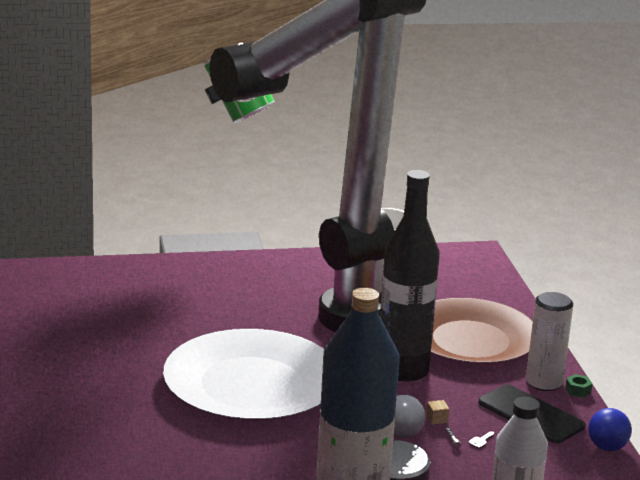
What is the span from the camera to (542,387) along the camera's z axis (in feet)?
7.30

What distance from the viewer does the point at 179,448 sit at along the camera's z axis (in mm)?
2053

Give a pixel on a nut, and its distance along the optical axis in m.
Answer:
(578,385), 2.216 m

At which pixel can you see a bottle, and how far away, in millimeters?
[411, 282], 2171 millimeters

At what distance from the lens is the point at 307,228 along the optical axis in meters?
4.86

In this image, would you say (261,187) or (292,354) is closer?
(292,354)

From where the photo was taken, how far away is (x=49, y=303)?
7.865ft

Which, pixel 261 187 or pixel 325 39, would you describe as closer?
pixel 325 39

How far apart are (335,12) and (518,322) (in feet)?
1.85

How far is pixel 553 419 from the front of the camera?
7.044 feet

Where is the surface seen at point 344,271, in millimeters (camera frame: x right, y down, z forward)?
(36, 46, 2333)

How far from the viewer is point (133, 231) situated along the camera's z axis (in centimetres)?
478.1

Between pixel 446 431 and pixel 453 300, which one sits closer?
pixel 446 431

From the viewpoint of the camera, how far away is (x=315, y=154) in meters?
5.41

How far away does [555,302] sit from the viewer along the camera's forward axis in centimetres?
218.6

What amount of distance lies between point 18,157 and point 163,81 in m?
2.09

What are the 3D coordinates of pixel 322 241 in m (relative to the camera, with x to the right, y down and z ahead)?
(0.004, 0.002, 2.338)

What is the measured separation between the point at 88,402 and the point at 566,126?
152.49 inches

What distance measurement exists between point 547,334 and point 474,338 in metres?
0.18
